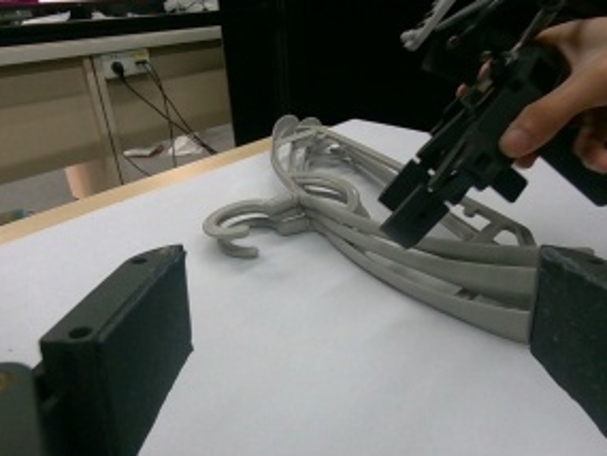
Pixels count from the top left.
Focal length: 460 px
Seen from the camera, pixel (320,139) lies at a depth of 56.6 centimeters.
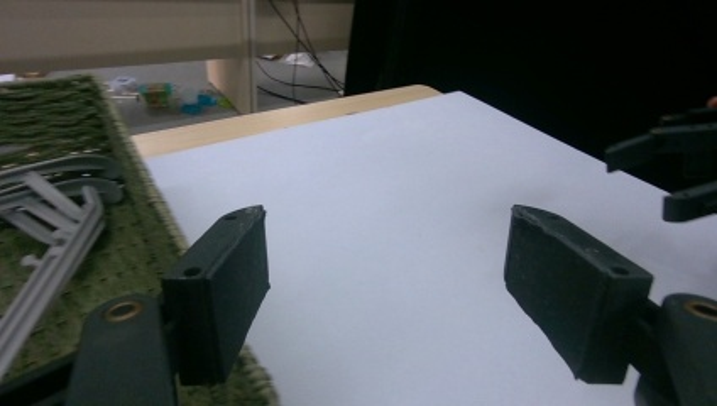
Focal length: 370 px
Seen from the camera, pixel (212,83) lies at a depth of 210.3 centimeters.
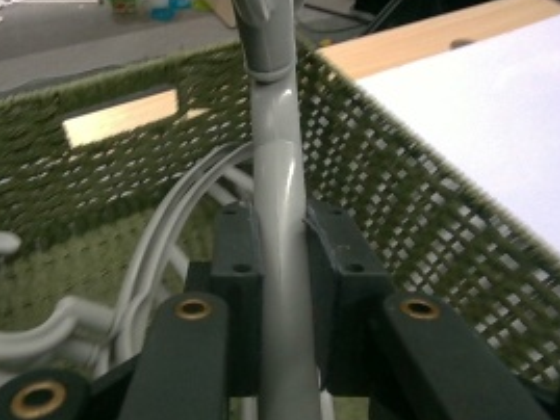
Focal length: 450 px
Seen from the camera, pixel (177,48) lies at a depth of 170.6 centimeters.
